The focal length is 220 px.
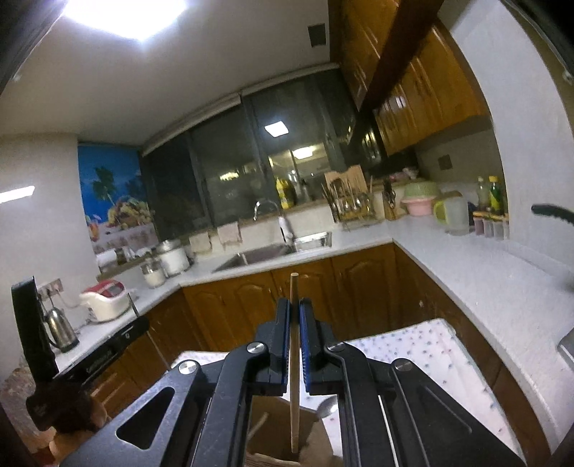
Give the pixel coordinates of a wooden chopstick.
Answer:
(294, 359)

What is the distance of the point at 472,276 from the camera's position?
459 mm

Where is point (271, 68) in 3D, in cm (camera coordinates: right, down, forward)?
(-17.4, -148.6, 139.2)

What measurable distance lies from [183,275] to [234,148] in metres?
1.182

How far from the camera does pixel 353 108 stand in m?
1.552

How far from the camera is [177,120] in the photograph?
1722 mm

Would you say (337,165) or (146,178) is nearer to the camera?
(337,165)

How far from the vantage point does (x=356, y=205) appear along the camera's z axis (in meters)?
1.390

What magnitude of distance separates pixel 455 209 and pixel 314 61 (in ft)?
5.378

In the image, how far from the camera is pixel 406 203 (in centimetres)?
136.3

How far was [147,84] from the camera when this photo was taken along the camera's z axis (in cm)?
101.9

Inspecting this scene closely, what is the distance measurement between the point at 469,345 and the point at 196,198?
221.9 cm

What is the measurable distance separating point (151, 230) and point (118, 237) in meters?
0.467

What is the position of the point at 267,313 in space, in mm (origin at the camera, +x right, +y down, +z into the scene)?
(-149, 410, 1321)

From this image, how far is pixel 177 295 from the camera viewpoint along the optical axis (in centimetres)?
133.8

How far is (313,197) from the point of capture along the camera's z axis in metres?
1.683

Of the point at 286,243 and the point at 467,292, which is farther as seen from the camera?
the point at 286,243

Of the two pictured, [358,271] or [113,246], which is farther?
[113,246]
